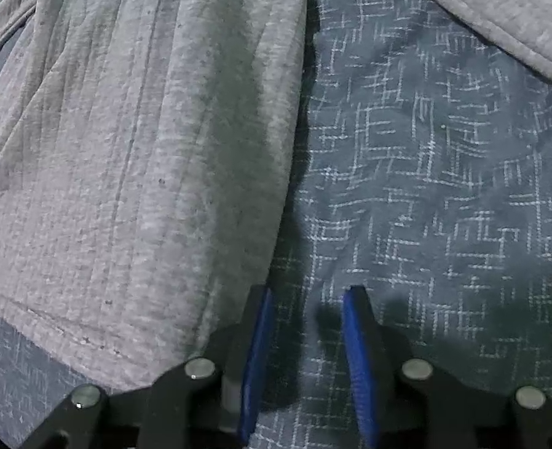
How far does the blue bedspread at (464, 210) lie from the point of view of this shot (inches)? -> ~5.4 inches
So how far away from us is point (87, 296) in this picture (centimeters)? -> ~19.1 centimeters
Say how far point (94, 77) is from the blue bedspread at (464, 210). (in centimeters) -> ~25.8 centimeters
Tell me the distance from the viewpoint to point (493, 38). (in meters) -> ~0.149 meters
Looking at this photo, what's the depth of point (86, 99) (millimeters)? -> ~241 millimeters
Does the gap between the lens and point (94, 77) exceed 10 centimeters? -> yes
